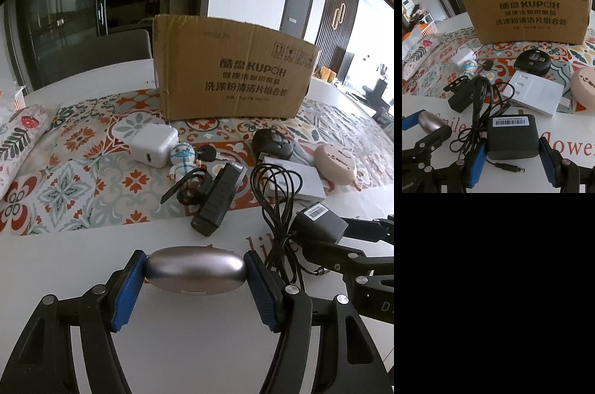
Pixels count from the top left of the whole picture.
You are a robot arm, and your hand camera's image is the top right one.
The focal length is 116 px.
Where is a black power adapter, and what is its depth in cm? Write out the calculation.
Position in the image: (513, 136)
Opposite edges: (487, 138), (538, 136)
Apparent span = sqrt((538 - 487)**2 + (138 - 136)**2) = 51 px
Physical span ~ 5.1 cm
Distance from the camera = focal length * physical span / apparent span = 116 * 5.1 / 51 = 11.6 cm
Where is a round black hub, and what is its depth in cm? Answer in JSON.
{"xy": [533, 62], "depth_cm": 15.9}
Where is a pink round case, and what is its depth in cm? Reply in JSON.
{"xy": [593, 88], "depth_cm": 11.7}
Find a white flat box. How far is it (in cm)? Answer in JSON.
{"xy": [535, 95], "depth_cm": 14.8}
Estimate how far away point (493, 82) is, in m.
0.189
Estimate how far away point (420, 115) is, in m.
0.131
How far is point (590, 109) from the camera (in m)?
0.126
